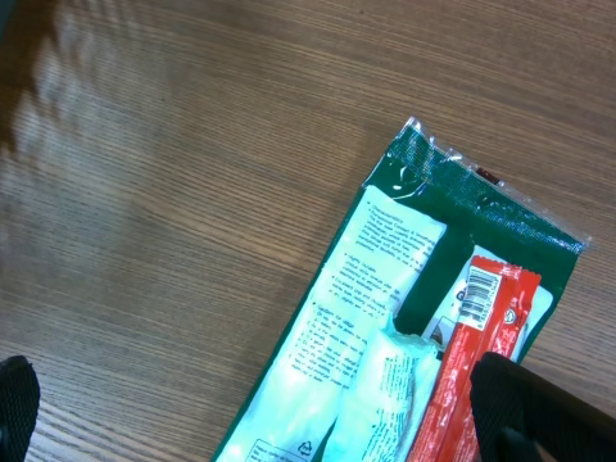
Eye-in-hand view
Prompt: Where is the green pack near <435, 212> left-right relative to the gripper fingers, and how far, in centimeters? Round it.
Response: Looks like 11 cm right.

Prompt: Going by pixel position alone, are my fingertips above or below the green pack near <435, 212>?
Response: In the photo, the fingertips are below the green pack near <435, 212>.

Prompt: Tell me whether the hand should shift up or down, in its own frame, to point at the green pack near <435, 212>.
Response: Shift down.

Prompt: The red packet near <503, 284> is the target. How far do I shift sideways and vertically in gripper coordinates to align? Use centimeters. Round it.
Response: You'd move 14 cm right and 6 cm down.

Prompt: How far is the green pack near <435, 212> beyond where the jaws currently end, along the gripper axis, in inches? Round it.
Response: About 6 in along the axis.

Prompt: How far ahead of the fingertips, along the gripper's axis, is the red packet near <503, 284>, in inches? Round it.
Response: Looks like 5 in.

